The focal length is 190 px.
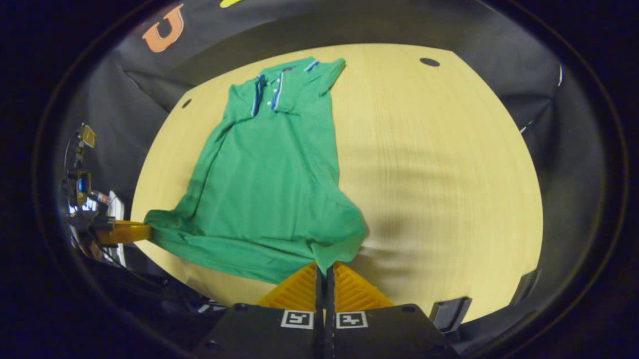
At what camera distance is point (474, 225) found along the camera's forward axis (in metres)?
0.17

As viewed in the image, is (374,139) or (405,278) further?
(374,139)

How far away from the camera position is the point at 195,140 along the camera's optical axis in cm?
37.7

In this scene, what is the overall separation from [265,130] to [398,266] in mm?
320

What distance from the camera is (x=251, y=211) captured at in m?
0.25

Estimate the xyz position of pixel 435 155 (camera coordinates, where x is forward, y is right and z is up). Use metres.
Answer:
(0.219, 0.163, 0.040)

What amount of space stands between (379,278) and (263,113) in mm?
374

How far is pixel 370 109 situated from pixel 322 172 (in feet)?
0.50

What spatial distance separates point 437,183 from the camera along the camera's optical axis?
0.20 metres

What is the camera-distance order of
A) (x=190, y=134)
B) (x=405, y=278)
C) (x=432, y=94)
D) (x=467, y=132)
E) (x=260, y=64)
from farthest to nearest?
(x=260, y=64)
(x=190, y=134)
(x=432, y=94)
(x=467, y=132)
(x=405, y=278)

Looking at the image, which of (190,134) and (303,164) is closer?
(303,164)

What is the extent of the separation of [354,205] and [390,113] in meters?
0.18

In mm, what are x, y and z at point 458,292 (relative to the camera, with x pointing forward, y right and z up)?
(137, 177, -164)

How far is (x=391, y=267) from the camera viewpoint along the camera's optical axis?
18.0 centimetres

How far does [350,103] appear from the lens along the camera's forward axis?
296 millimetres

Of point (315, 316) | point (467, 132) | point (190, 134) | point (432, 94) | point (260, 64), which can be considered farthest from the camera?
point (260, 64)

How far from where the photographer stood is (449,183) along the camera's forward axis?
0.651ft

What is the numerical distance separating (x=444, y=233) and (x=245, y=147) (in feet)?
1.12

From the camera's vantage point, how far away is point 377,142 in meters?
0.25

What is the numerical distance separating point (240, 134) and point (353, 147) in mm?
218

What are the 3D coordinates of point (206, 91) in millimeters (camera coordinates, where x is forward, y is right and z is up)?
(511, -430, 377)

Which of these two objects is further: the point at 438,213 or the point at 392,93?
the point at 392,93

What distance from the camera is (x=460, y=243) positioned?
0.16m
